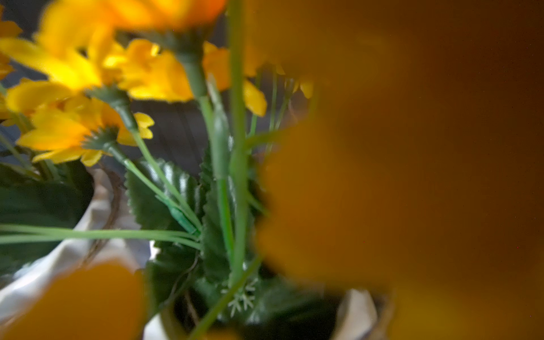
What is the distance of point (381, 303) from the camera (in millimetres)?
74

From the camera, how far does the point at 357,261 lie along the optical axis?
2.60 inches

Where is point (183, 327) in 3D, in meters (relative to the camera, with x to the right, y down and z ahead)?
(-0.034, 0.062, 0.080)

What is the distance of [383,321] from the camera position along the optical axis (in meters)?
0.069

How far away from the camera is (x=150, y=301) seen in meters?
0.074

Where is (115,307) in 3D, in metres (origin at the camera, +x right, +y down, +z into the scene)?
(-0.046, 0.041, 0.060)

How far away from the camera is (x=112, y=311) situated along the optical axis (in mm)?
59

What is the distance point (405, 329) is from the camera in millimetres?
61

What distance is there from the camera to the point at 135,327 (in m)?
0.064

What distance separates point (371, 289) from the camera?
7.4 centimetres

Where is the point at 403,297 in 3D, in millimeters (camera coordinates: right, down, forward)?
(47, 41, 64)

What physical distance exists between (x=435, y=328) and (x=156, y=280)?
0.334ft

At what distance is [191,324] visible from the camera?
0.262 ft
